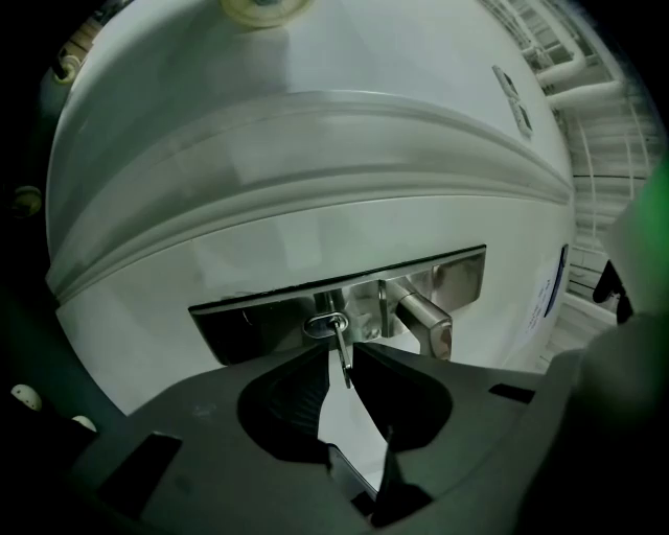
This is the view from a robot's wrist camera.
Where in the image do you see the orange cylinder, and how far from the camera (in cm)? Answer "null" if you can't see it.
null
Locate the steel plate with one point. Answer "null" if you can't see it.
(x=261, y=315)
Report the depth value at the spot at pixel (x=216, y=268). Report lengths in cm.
about 10.7 cm
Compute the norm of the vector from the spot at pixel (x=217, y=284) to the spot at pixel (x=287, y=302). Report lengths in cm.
about 6.1 cm
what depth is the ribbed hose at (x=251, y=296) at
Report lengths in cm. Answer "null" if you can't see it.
null
